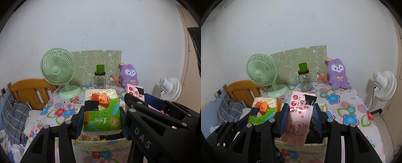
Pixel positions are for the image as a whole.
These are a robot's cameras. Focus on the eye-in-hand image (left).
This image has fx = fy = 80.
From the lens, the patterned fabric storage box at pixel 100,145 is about 15.5 centimetres away.
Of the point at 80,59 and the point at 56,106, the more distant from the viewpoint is the point at 80,59.
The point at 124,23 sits 43.9 centimetres from the camera.
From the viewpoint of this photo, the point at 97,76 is 48.5 centimetres away.
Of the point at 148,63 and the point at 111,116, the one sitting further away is the point at 148,63.
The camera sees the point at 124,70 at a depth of 55.9 centimetres.
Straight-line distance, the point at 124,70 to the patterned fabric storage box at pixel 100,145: 52.3 centimetres.
